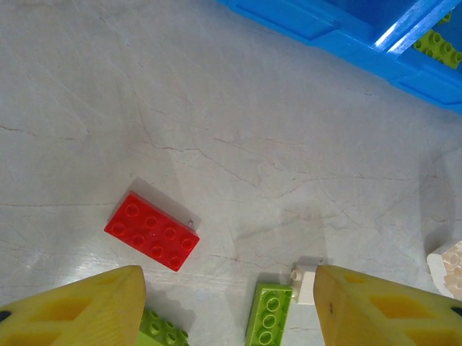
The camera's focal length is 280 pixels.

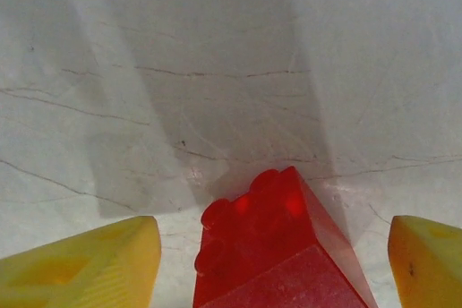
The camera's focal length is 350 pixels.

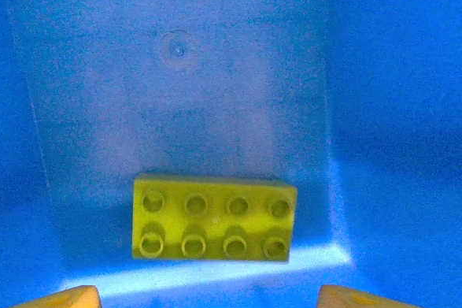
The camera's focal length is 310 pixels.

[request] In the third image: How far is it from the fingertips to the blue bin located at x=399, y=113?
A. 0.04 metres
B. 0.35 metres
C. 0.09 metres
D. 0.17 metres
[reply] C
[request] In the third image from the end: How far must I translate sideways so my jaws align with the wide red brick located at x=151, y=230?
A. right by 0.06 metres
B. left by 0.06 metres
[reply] B
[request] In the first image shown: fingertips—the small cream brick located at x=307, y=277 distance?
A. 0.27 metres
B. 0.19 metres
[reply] B
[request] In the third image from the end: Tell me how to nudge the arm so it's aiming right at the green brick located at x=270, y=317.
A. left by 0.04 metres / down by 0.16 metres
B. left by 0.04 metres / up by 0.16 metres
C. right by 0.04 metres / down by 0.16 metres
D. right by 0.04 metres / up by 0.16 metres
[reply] C
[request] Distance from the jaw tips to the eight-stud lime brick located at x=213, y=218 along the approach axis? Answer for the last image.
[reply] 0.03 metres.
